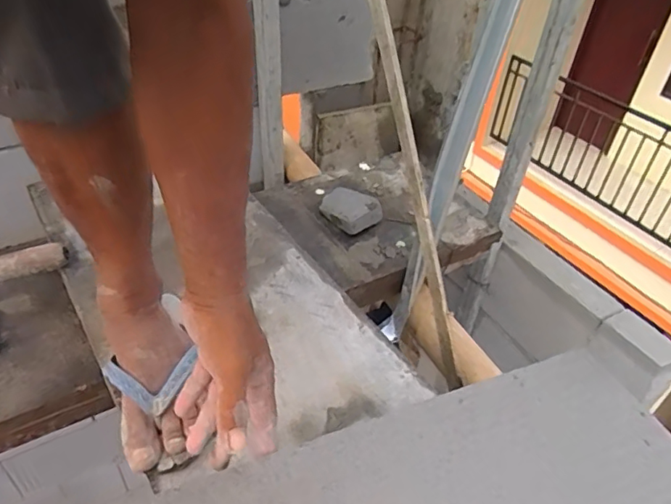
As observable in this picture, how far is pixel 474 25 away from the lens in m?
1.162

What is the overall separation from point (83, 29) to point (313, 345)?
41.2 cm

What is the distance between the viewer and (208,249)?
0.382m

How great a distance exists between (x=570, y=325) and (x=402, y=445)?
0.691 m

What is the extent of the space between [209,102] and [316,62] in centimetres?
83.9

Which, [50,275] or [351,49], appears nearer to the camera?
[50,275]

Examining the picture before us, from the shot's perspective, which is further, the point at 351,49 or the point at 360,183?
the point at 351,49

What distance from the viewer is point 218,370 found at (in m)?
0.379

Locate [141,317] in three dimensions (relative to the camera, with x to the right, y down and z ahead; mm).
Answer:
(-203, 69, 544)

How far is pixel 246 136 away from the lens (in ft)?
1.212

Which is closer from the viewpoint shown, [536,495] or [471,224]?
[536,495]

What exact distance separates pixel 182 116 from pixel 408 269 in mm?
550

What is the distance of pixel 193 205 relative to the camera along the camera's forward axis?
37.4 centimetres

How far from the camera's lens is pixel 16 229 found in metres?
0.975

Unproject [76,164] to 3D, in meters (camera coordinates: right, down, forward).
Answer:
(-0.215, -0.072, 0.432)

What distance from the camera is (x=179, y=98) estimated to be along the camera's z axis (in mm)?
345

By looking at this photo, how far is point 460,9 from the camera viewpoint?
3.894ft

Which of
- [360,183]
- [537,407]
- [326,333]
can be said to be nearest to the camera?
[537,407]

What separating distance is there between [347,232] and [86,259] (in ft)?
1.338

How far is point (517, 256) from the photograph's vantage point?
1101mm

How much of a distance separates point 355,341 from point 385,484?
0.232 m

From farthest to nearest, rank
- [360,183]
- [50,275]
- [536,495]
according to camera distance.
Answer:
[360,183] > [50,275] > [536,495]

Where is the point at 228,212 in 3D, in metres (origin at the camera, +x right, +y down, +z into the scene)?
(-0.077, -0.028, 0.374)
